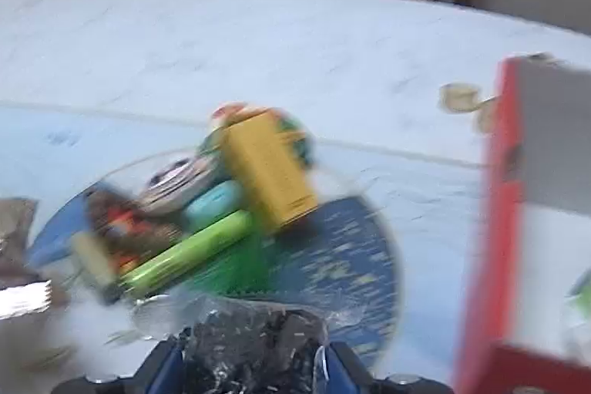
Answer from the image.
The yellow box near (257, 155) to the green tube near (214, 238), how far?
58 mm
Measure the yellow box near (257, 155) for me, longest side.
71 mm
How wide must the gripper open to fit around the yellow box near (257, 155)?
38 mm
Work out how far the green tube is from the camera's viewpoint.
355 mm
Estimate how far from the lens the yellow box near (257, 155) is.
355 mm
